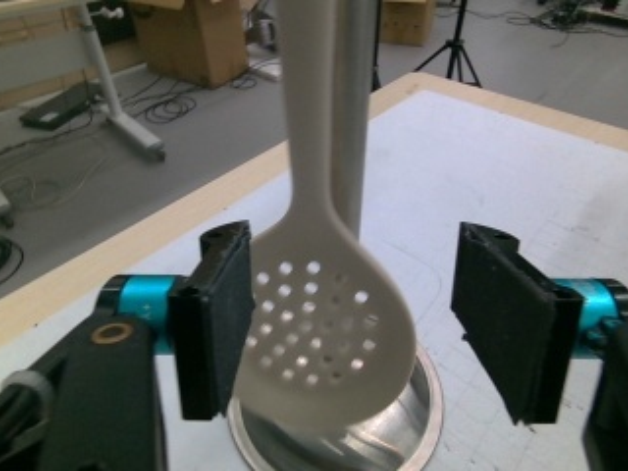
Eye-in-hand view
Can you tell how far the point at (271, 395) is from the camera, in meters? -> 0.208 metres
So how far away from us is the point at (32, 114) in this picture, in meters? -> 1.949 metres
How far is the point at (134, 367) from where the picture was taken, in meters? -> 0.059 metres
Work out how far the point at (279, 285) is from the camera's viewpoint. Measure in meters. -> 0.187 metres
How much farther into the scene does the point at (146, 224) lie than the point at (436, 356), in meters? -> 0.124 metres
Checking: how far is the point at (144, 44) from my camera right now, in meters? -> 2.290 metres
